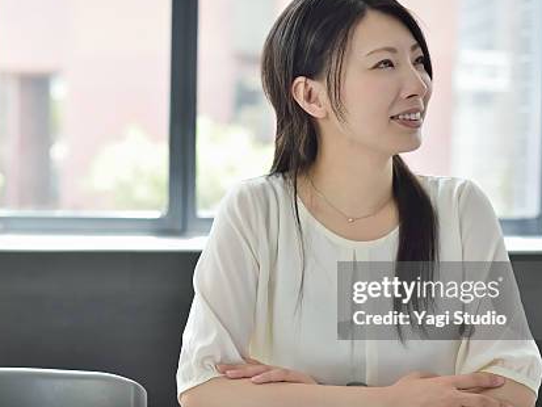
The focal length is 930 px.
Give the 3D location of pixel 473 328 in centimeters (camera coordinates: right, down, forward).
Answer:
(37, 23, 169)

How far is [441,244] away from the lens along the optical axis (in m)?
1.75

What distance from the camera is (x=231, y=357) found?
1578 millimetres

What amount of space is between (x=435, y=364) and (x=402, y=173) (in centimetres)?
38

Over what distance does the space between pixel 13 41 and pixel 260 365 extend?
1.61 meters

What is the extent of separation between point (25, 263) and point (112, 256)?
0.75 feet

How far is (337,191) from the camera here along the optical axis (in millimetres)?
1808

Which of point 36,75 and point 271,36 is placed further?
point 36,75

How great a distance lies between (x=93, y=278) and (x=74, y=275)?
53 millimetres

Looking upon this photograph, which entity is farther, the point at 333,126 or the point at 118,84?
the point at 118,84

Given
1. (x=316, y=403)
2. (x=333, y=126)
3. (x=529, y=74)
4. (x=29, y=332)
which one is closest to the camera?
(x=316, y=403)

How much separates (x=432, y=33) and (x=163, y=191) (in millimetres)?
988

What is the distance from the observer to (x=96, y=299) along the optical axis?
98.5 inches

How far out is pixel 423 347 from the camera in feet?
5.53

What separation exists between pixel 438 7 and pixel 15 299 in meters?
1.58

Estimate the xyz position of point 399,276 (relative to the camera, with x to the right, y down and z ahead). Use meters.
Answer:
(0.24, 0.13, 1.70)

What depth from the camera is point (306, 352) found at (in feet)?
5.50

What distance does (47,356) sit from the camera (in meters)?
2.49

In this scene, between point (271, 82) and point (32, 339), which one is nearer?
point (271, 82)

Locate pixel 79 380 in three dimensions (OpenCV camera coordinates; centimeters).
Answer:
(-32, 30, 155)

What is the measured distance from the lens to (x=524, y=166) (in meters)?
3.01

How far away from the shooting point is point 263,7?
288 cm

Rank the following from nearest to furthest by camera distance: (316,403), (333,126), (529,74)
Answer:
(316,403) < (333,126) < (529,74)
